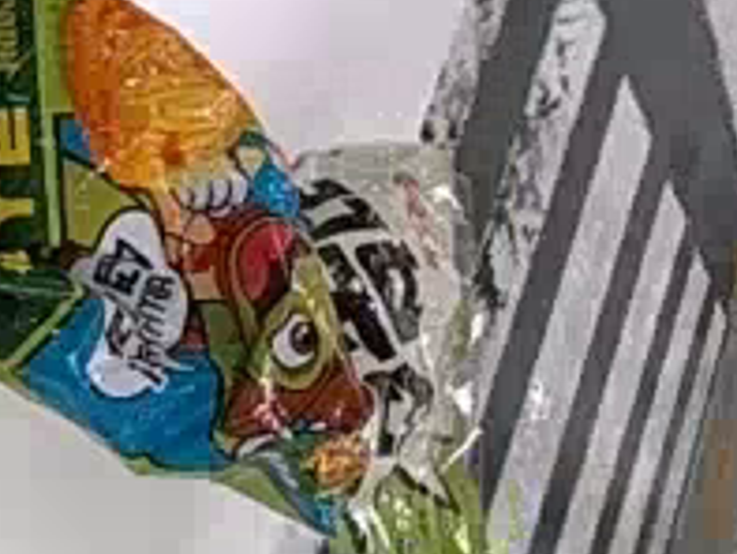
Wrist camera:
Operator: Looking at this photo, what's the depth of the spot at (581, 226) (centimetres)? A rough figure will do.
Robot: 323 centimetres
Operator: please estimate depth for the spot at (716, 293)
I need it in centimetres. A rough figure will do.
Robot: 555 centimetres
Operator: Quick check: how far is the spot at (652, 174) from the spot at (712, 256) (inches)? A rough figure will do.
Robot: 64 inches
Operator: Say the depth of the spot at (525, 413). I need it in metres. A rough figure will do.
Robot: 3.10 metres
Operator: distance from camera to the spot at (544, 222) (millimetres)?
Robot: 2916 millimetres
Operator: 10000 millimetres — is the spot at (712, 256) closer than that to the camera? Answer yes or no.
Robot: Yes
